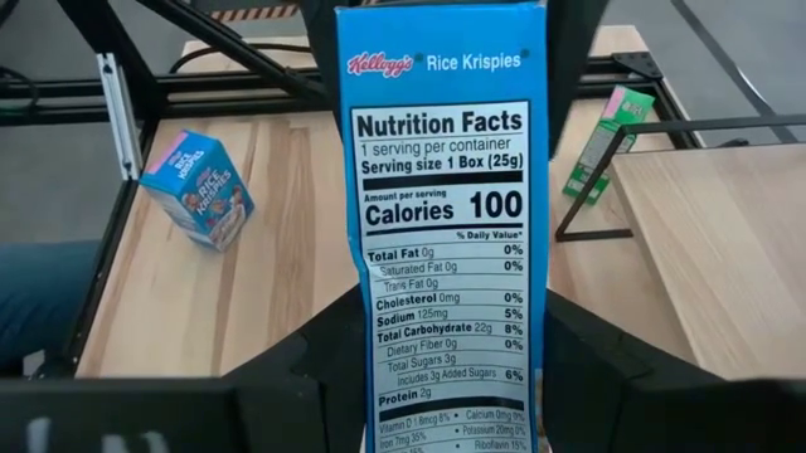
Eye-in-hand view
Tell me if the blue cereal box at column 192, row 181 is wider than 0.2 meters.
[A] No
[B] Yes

[A] No

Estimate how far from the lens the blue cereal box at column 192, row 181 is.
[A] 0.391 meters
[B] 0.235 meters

[A] 0.391 meters

